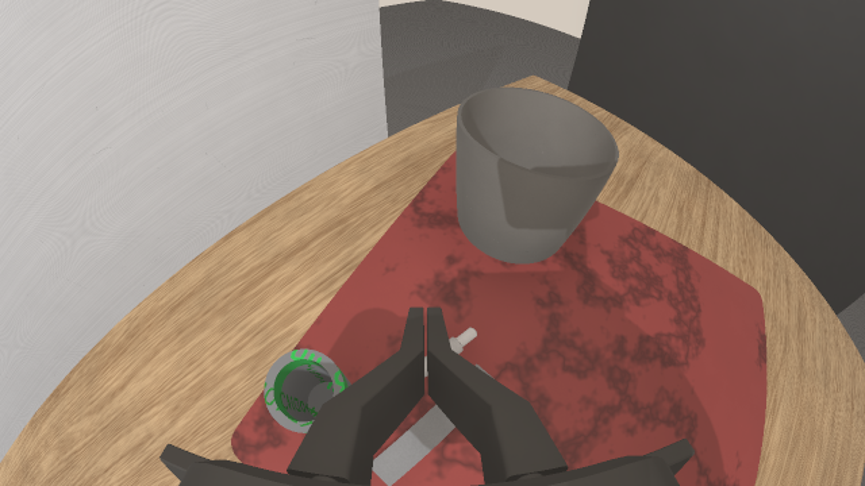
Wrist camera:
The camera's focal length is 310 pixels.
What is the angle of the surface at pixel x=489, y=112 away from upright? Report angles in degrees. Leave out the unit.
3
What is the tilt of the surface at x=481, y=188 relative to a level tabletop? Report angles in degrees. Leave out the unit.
86
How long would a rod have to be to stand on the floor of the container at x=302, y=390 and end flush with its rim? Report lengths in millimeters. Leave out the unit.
34
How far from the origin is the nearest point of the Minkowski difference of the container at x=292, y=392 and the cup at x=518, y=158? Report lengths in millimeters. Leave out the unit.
97
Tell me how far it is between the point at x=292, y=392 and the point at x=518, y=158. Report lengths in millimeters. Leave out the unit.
194
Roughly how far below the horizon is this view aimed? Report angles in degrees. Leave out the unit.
53
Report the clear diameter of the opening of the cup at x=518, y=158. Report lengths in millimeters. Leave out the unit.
81
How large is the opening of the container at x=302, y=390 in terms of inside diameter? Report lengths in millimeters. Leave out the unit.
24
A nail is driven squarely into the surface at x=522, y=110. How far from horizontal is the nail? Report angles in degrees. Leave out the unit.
3
